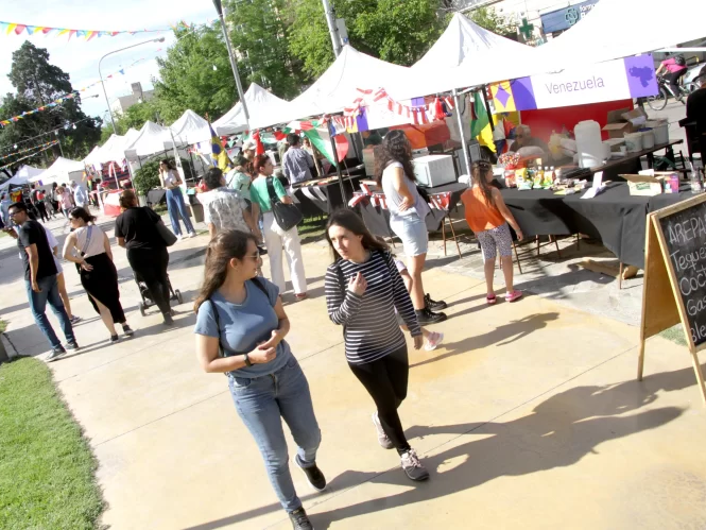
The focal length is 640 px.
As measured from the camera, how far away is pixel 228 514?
3.80 metres

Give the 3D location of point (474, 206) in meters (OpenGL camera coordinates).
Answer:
(1.14, 0.55, -6.03)

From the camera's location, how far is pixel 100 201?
28.9 m

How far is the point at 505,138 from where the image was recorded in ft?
34.9

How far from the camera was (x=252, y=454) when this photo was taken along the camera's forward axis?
4.44 meters

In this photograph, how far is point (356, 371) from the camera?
3.63m

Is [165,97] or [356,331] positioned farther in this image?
[165,97]

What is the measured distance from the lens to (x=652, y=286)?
398 cm

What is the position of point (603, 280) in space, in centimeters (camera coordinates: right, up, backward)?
(246, -16, -626)

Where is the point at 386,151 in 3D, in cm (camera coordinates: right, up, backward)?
(31, 103, -577)

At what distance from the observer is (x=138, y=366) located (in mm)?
6787

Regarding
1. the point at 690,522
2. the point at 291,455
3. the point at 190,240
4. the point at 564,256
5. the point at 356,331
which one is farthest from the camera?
the point at 190,240

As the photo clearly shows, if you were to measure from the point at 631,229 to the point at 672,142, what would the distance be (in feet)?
11.3

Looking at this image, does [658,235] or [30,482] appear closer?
[658,235]

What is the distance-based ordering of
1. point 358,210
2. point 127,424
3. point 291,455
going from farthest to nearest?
point 358,210 → point 127,424 → point 291,455

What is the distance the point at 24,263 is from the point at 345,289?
549 centimetres

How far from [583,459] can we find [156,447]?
3070mm

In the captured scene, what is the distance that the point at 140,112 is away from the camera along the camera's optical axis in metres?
57.5

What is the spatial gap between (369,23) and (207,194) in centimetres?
2512

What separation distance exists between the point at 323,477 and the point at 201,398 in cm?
213

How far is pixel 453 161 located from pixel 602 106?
2.74 metres

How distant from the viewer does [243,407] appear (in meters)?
3.19
